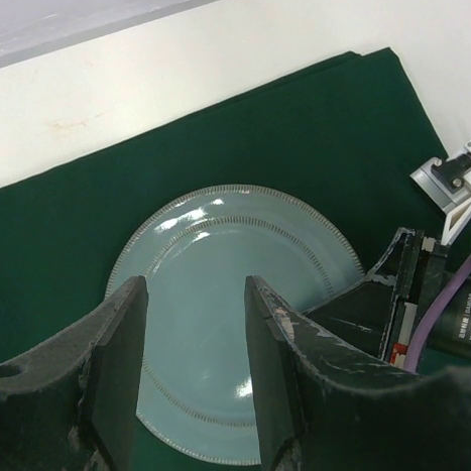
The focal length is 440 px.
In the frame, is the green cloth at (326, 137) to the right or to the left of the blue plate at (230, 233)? right
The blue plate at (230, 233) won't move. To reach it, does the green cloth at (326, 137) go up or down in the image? down
